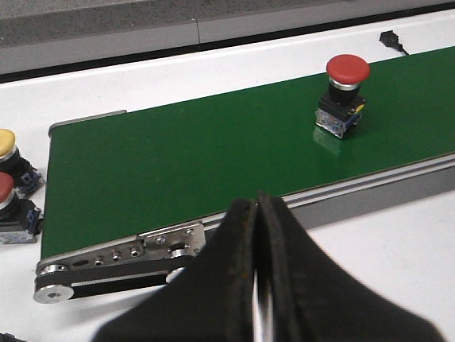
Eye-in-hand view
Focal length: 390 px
Someone behind the camera is looking at the red button at x=346, y=68. Which way should they turn their head to see the yellow button at x=8, y=137, right or left?
=> left
Suppose the image is rotated 180 degrees. Which of the yellow button at x=8, y=137 or the small black connector at x=389, y=38 would end up nearer the top edge?
=> the yellow button
A tray lid slides in from the camera's right side. Which is hidden last: the yellow button at x=8, y=137 or the small black connector at x=389, y=38?
=> the yellow button
If the photo is rotated 90 degrees clockwise, which ends up farther right: the yellow button at x=8, y=137 or the small black connector at x=389, y=38?
=> the small black connector
Suppose we store range-from-camera for the yellow button at x=8, y=137 and the small black connector at x=389, y=38. Which gets the minimum of the two ranges, the small black connector at x=389, y=38 or the yellow button at x=8, y=137?
=> the yellow button
If a robot cleared objects in order of distance from the camera, farthest first, would the yellow button at x=8, y=137 be cleared before the small black connector at x=389, y=38?
=> no
